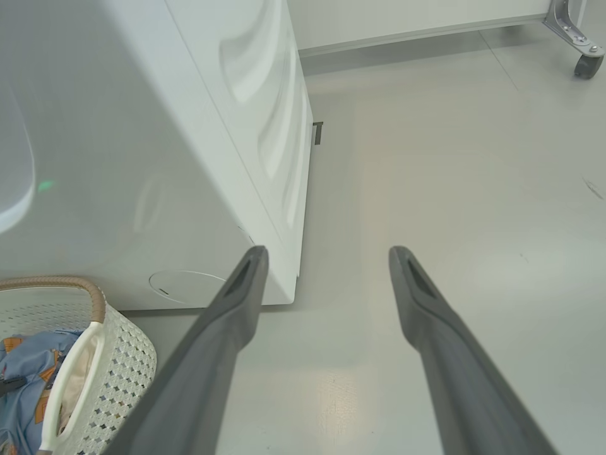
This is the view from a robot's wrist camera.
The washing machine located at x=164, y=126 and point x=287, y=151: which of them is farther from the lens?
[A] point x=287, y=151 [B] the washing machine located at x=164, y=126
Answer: A
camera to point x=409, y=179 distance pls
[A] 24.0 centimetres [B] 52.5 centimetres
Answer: B
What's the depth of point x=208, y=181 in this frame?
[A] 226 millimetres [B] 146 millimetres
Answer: A
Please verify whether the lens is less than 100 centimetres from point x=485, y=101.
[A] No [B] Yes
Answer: B
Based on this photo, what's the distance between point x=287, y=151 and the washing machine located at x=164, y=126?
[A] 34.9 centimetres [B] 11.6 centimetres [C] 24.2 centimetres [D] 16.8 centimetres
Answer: C
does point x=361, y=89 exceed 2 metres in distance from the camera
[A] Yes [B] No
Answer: B
